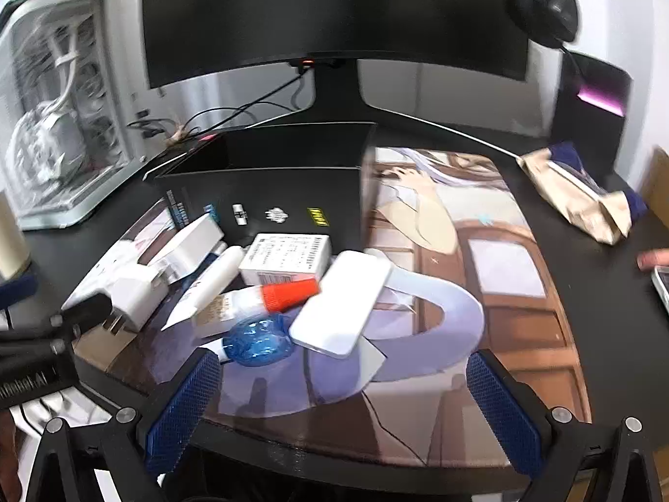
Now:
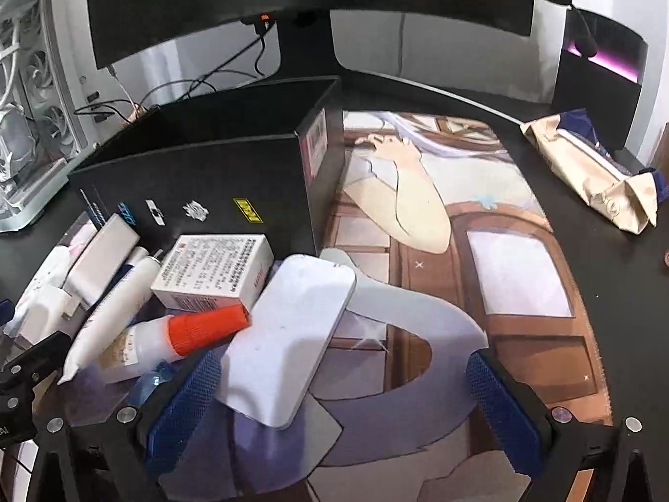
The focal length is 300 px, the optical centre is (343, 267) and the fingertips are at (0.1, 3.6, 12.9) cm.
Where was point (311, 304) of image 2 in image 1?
[362, 281]
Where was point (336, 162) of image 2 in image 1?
[372, 189]
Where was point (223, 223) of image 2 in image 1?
[293, 226]
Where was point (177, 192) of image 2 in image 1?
[258, 201]
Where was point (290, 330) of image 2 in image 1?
[347, 297]
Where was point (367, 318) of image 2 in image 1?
[399, 291]
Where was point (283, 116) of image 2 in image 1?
[340, 151]
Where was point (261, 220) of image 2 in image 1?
[327, 224]
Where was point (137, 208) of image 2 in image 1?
[221, 210]
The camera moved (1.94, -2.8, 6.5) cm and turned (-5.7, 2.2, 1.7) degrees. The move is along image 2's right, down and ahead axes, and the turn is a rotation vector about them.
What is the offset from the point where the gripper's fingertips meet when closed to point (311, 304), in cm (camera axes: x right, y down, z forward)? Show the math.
In image 1: (362, 281)
Lens distortion: small
Corrected for the turn = (362, 281) rotated by (5.7, -2.2, -1.7) degrees = (350, 251)
Parallax in y = 251 - 304 = -53 px
Pixels from centre = 251 - 267 = -16 px
Depth = (focal length · move down - pixels from centre · move ahead) / parallax = (300 · (-2.8) - (-16) · 6.5) / (-53) = (-840 - (-104)) / (-53) = -736 / (-53) = 13.9 cm
Right of the camera = (x - centre x) · depth / focal length = (311 - 343) · 13.9 / 300 = -1.5 cm
Down from the camera = (y - centre y) · depth / focal length = (304 - 267) · 13.9 / 300 = 1.7 cm
Offset = (right, down, depth) - fingertips = (-1.5, 1.7, 13.9) - (0.1, 3.6, 12.9) = (-1.6, -1.9, 1.0) cm
If I closed now, would that point be between the fingertips? maybe
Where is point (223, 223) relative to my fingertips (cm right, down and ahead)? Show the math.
In image 1: (293, 226)
Lens distortion: too large to triangulate
Depth by eye ≈ 15.2 cm
Right of the camera ≈ -6.6 cm
Down from the camera ≈ -2.4 cm
Offset = (right, down, depth) - fingertips = (-6.6, -2.4, 15.2) - (0.1, 3.6, 12.9) = (-6.7, -6.0, 2.3) cm
If I closed now, would that point be between the fingertips? no
